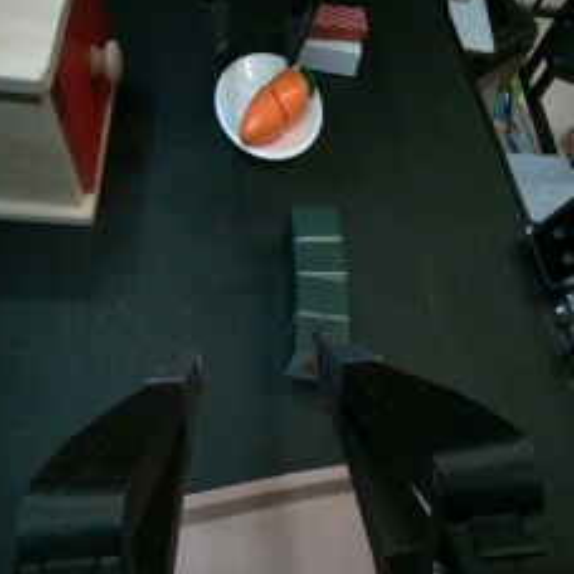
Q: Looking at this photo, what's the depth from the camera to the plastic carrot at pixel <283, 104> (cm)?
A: 34.3 cm
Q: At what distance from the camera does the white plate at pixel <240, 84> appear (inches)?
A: 14.7 in
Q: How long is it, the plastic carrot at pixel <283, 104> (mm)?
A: 83 mm
